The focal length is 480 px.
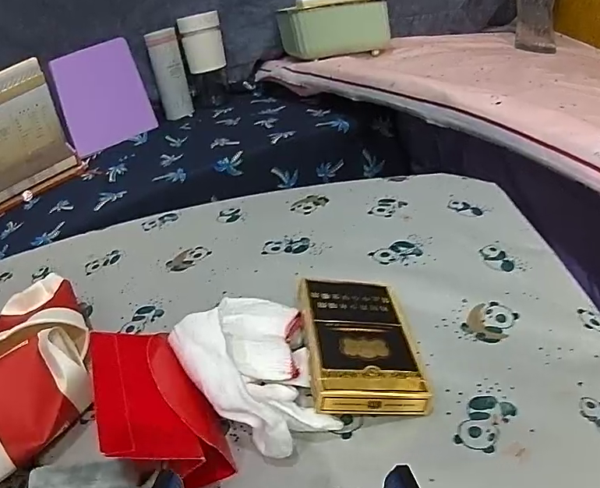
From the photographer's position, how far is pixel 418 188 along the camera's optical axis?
43.4cm

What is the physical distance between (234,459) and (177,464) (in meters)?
0.035

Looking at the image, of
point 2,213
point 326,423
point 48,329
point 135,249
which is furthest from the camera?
point 2,213

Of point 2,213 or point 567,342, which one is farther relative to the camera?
point 2,213

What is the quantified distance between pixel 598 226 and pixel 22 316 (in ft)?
2.019

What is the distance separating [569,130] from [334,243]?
10.91 inches

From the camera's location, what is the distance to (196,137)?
0.795 meters

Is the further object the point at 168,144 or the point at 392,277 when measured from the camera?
the point at 168,144

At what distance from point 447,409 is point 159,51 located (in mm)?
877

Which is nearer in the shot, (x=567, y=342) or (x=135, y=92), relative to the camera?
(x=567, y=342)

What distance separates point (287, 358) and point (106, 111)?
0.784m

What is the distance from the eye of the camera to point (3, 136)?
772mm

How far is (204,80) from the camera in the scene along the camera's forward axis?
964 millimetres

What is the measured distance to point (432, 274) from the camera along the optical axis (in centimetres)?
31.3

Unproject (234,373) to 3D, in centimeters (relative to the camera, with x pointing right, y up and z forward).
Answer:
(-3.0, -5.7, 20.9)

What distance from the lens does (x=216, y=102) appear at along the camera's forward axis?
0.987m

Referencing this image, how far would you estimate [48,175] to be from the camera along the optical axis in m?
0.728

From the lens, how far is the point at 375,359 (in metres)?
0.227

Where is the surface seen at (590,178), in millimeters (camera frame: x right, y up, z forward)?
(263, 75, 387)

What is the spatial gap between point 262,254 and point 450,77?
498 millimetres

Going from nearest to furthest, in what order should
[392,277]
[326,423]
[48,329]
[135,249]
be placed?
1. [326,423]
2. [48,329]
3. [392,277]
4. [135,249]

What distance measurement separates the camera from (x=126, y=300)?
0.344 m

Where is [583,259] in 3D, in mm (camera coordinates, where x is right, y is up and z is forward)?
(383, 0, 580)
